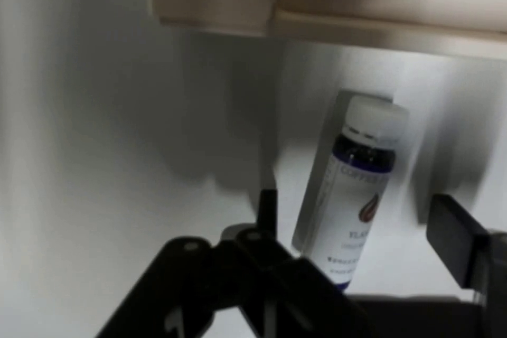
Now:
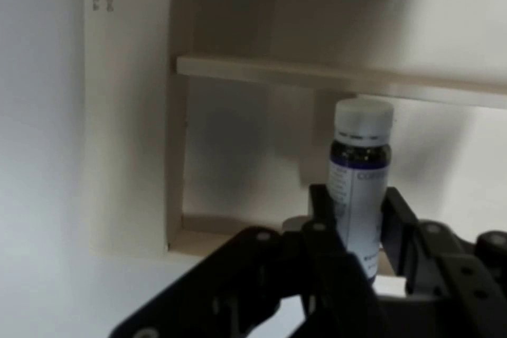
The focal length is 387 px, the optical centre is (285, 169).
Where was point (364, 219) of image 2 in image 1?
moved
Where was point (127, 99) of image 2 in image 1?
out of view
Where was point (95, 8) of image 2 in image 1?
out of view
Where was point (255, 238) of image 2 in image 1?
on the gripper
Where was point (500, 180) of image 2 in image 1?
out of view
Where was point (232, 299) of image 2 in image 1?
on the gripper
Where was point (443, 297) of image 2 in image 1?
on the gripper
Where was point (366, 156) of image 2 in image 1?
moved
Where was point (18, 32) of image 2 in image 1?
out of view
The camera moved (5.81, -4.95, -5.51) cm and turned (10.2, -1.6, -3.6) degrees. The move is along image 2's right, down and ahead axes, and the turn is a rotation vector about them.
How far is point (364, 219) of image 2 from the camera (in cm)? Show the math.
Same point in image 1: it moved, so can't triangulate
Depth ≈ 15.1 cm
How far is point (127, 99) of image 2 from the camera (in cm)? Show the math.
Same point in image 1: out of view, so can't triangulate
Depth ≈ 16.1 cm
